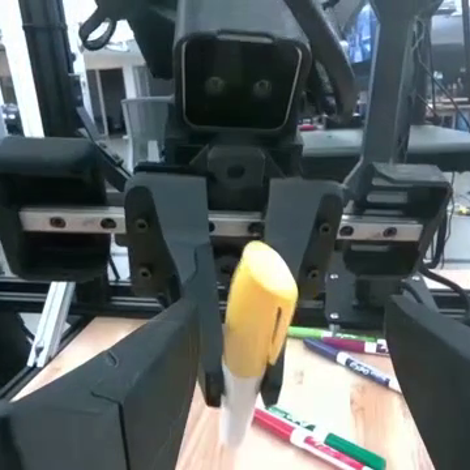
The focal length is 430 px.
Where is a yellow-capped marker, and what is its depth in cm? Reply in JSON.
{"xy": [264, 285], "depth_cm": 9.5}
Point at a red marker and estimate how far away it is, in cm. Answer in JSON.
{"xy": [278, 426], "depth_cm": 34.5}
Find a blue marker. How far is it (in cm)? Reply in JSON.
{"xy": [319, 346], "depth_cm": 45.2}
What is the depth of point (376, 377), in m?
0.403
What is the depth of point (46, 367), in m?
0.449
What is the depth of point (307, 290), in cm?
17.6
